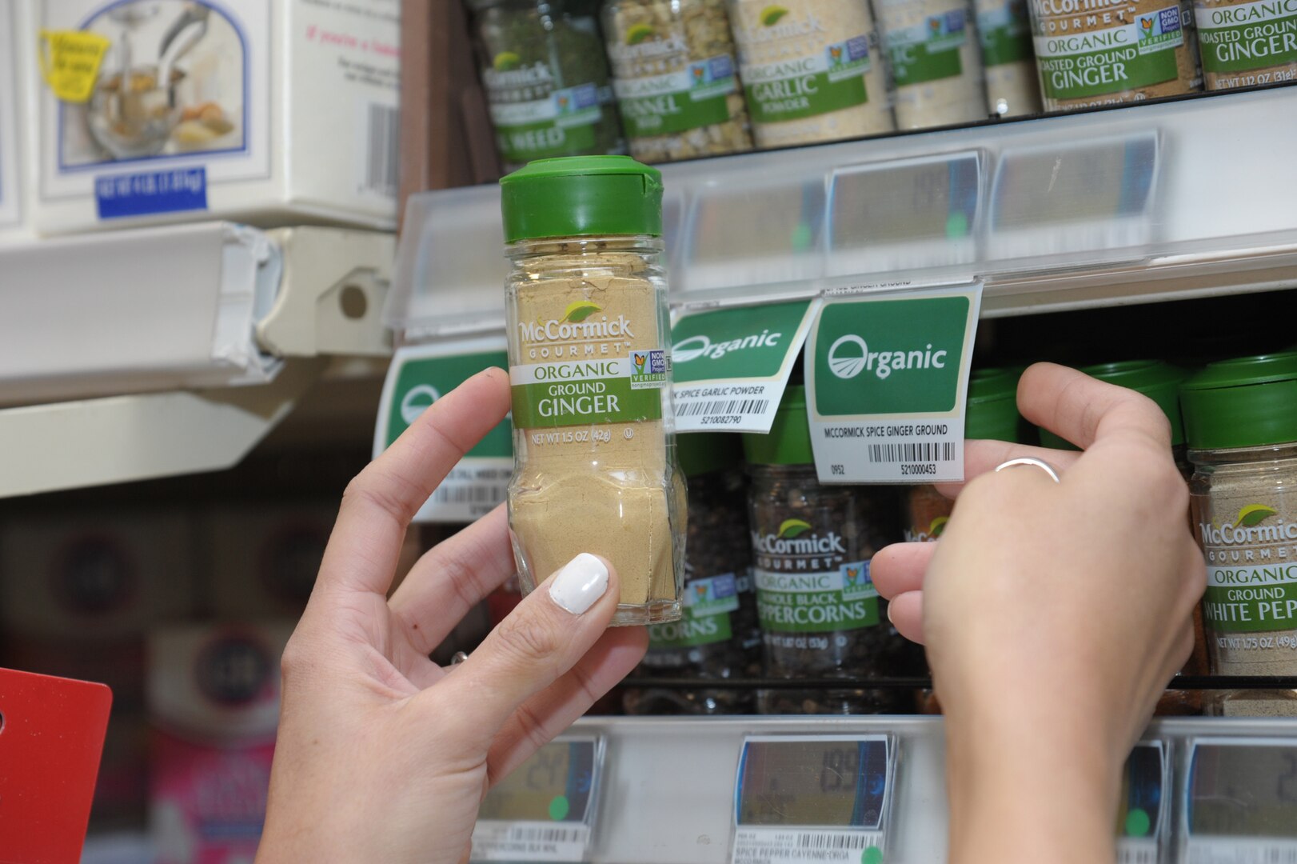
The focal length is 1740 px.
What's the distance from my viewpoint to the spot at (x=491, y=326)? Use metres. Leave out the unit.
0.550
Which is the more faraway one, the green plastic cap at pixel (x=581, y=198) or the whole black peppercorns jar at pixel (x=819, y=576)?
whole black peppercorns jar
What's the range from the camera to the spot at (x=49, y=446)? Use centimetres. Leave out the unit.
55.7
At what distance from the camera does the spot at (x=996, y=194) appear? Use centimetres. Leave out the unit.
49.1
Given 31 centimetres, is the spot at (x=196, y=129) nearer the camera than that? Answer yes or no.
No
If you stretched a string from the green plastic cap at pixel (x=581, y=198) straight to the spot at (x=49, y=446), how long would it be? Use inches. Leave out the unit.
8.8
